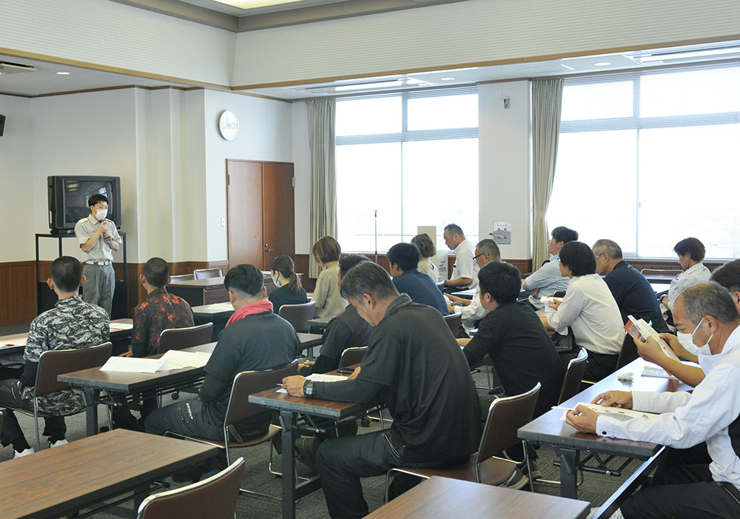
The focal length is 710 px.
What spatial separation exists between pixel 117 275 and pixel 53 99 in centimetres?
260

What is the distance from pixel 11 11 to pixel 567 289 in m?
5.85

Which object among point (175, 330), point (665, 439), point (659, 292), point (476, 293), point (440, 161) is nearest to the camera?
point (665, 439)

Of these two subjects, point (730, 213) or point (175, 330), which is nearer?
point (175, 330)

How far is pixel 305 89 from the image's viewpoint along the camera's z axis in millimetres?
9695

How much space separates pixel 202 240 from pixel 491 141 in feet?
13.3

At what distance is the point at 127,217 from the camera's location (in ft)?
30.6

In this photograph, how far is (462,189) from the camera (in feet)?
32.4

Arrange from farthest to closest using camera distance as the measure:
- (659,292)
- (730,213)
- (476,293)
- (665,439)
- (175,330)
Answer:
(730,213)
(659,292)
(476,293)
(175,330)
(665,439)

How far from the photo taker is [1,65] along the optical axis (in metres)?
7.61

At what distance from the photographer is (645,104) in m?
8.67

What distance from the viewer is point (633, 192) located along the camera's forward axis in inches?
348

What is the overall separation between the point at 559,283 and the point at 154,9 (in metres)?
5.49

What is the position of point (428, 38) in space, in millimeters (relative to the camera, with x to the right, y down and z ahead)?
(673, -2562, 8242)

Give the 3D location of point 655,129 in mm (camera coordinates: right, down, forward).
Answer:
(3463, -1581, 8641)

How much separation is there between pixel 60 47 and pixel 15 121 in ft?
9.38

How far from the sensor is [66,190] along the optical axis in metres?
8.58

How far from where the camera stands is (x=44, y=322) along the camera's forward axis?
163 inches

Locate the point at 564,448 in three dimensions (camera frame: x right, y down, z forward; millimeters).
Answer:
(698, 676, 2549)

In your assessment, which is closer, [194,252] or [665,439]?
[665,439]

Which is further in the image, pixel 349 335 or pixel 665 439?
pixel 349 335

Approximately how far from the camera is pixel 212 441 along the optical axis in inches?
138

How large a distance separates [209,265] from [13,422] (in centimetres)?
528
